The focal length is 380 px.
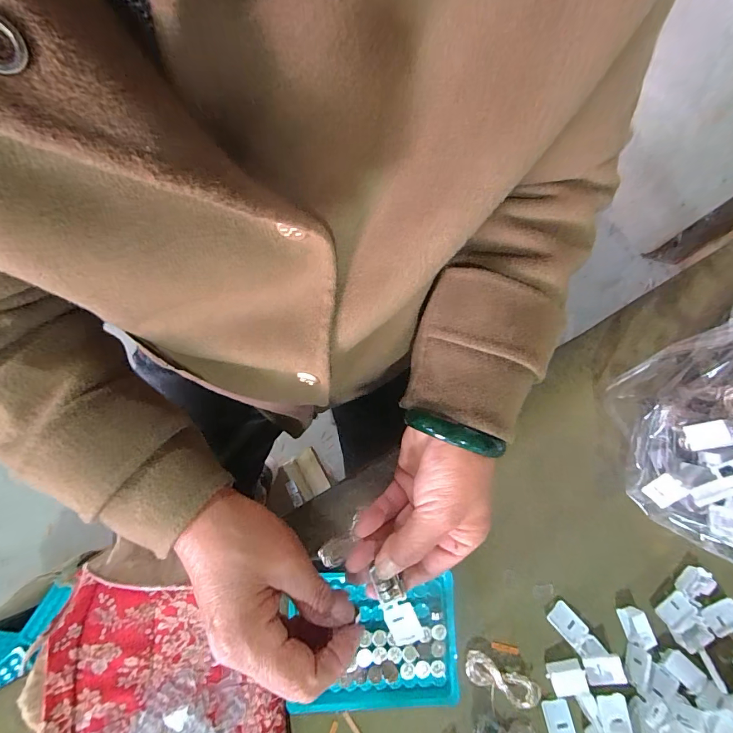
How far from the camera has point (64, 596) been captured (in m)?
0.702

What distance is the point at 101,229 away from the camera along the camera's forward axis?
0.154m

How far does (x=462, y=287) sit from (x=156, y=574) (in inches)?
12.49

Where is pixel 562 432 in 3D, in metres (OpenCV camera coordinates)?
(0.177, 0.060, 0.339)

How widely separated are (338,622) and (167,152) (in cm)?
24.8

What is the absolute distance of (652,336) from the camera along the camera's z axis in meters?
0.362

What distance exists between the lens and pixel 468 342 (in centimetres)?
24.9

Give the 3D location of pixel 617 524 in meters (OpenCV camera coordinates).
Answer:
(0.216, 0.136, 0.324)

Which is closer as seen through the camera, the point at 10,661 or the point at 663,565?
the point at 663,565

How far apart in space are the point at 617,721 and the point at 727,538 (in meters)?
0.160

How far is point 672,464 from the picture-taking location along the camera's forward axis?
1.027 feet

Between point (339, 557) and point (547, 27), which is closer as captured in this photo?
point (547, 27)

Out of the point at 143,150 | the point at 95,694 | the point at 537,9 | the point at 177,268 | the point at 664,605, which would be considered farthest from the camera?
the point at 664,605

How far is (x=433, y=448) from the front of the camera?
0.242m

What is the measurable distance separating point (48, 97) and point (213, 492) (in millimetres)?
196

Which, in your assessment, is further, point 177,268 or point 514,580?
point 514,580

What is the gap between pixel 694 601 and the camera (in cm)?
30.5

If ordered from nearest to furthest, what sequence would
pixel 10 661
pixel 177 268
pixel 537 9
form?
pixel 537 9 → pixel 177 268 → pixel 10 661

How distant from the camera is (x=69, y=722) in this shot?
0.258 meters

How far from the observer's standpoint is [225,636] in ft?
0.630

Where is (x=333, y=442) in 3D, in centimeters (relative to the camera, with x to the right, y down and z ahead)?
(-8.7, 19.9, 98.3)

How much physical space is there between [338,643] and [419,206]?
23.8 cm

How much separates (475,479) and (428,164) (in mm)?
177
